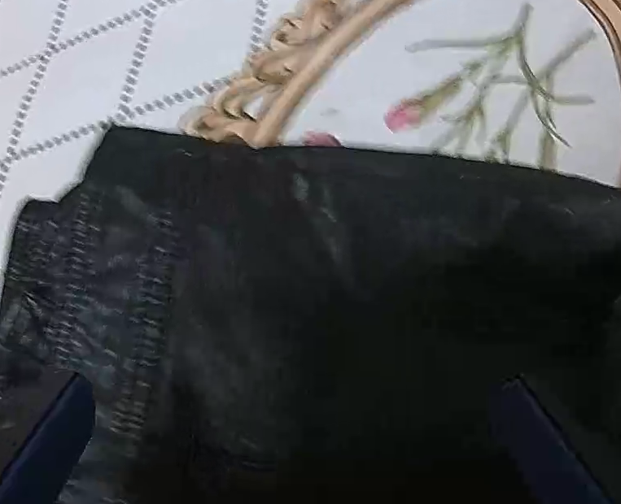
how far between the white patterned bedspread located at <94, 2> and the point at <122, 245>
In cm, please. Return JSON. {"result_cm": 14.1}
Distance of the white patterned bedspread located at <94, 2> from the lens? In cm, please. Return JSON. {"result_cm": 22.4}
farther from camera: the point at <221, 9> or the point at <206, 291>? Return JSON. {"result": "point at <221, 9>"}
